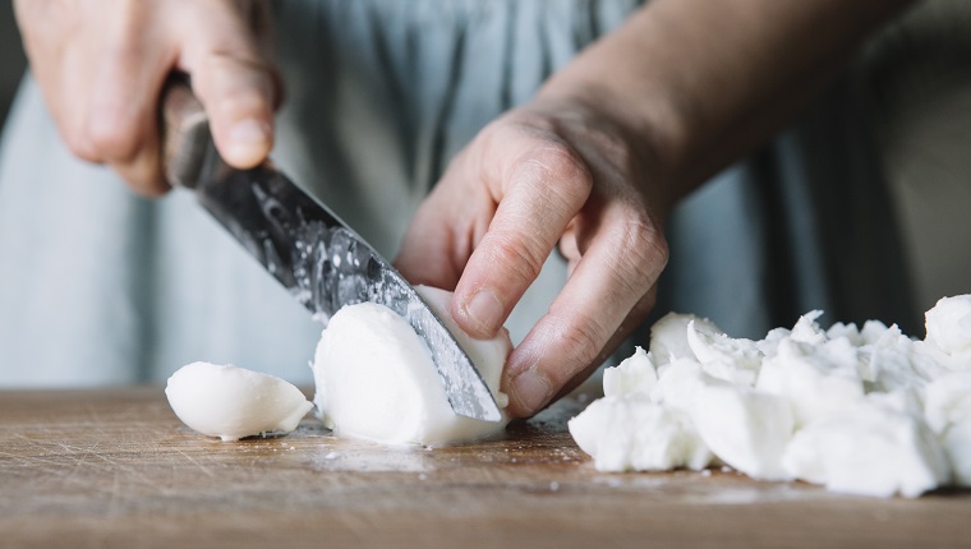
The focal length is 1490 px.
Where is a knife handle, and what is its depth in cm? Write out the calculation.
Pixel: (183, 133)
Edges: (180, 74), (187, 188)
Span in the image = √((187 - 180)² + (188 - 74)²) = 114 px
Physical span ≈ 4.9 cm
Depth = focal length · physical span / span in the image = 1490 · 4.9 / 114 = 64.0 cm
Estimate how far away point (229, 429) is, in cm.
50.6
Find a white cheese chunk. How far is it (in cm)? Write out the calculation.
Pixel: (397, 378)
Edges: (313, 363), (507, 401)
Span in the image = √((507 - 313)² + (401 - 363)²) = 198 px
Physical span ≈ 6.6 cm
Depth = focal length · physical span / span in the image = 1490 · 6.6 / 198 = 49.7 cm
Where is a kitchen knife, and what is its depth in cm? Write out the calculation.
Pixel: (307, 244)
Edges: (161, 114), (498, 410)
Span in the image = √((498 - 161)² + (410 - 114)²) = 449 px
Physical span ≈ 17.2 cm
Depth = focal length · physical span / span in the image = 1490 · 17.2 / 449 = 57.1 cm
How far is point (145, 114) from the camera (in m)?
0.644
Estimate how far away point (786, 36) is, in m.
0.700
